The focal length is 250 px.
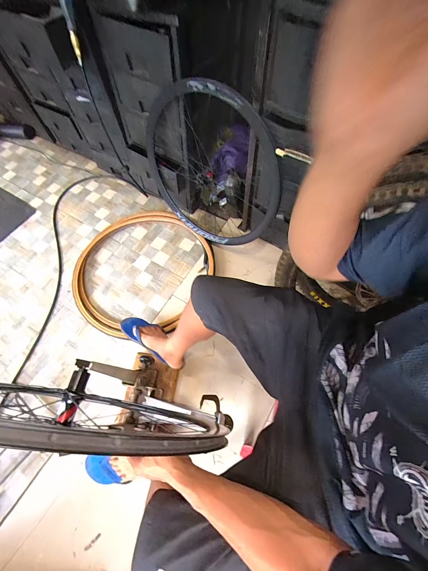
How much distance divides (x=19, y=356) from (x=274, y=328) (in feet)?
3.652

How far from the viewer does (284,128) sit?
74.7 cm

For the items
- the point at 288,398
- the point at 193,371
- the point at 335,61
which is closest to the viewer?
the point at 335,61

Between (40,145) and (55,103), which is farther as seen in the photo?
(40,145)

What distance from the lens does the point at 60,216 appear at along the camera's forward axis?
1.404m

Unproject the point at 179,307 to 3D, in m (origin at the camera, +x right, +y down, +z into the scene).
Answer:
(-0.155, 0.103, 1.159)

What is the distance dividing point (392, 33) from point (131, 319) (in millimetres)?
1045

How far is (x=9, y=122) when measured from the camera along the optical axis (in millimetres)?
1715

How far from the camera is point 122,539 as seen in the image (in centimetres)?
81.3

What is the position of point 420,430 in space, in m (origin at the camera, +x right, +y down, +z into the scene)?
(0.181, 0.126, 0.222)

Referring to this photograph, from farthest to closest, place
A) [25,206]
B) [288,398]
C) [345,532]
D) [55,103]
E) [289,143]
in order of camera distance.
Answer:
[25,206]
[55,103]
[289,143]
[288,398]
[345,532]

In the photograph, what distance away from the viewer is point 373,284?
1.028 feet

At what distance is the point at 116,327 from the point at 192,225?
60.1 centimetres

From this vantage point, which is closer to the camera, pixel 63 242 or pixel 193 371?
pixel 193 371

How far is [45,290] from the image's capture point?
1223 mm

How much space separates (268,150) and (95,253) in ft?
3.104

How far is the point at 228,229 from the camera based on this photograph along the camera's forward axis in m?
1.318

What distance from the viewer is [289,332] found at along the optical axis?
0.531 m

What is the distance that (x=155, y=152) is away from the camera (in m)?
1.128

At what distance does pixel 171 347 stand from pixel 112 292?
50.3cm

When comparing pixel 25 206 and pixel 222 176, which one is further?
pixel 25 206

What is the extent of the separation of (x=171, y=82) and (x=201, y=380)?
3.460 feet

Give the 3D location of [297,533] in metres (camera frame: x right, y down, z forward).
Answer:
(0.102, 0.303, 0.311)
